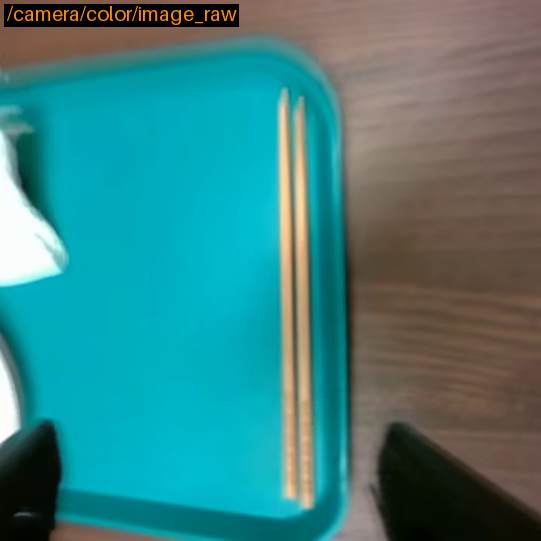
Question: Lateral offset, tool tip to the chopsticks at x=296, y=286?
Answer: 4.4 centimetres to the right

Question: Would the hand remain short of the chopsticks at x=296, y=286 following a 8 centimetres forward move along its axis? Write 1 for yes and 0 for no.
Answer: 1

